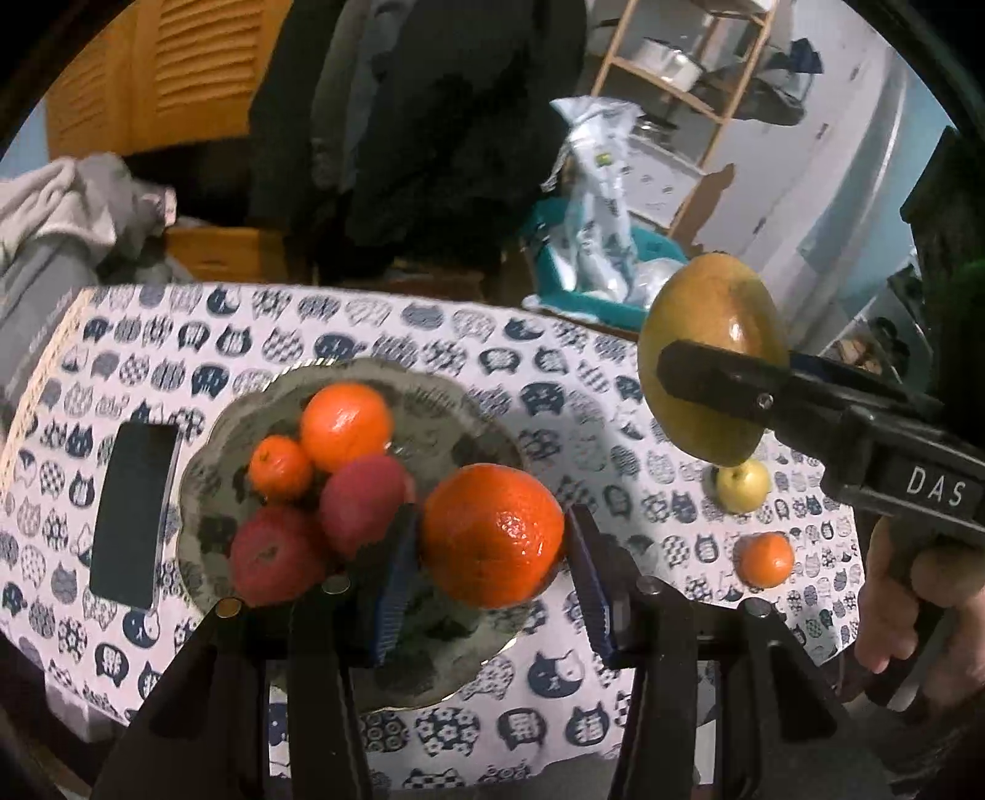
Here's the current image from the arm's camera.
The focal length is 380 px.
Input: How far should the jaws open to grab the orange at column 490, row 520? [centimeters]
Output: Approximately 4.2 cm.
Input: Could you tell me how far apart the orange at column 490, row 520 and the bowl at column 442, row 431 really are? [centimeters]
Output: Approximately 21.3 cm.
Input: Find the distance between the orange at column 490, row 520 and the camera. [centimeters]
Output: Approximately 10.3 cm.
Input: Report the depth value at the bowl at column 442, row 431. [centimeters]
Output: Approximately 31.2 cm.
